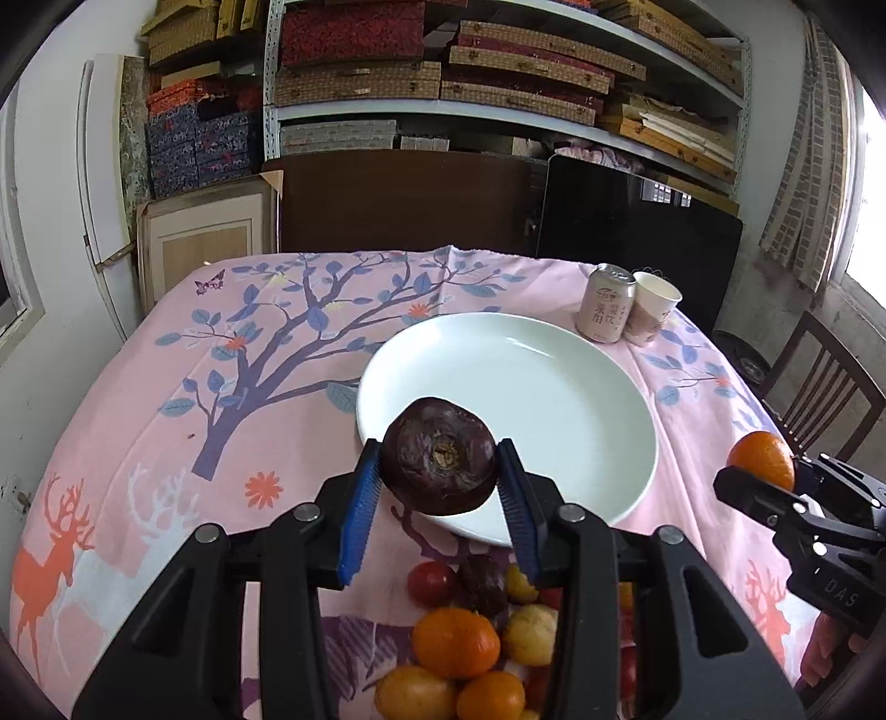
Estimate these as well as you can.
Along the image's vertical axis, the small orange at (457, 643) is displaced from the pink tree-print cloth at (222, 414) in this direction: down.
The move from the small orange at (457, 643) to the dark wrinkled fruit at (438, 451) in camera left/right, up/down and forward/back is 0.009 meters left, 0.107 meters up and 0.013 meters back.
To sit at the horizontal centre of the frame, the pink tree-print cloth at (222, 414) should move right.
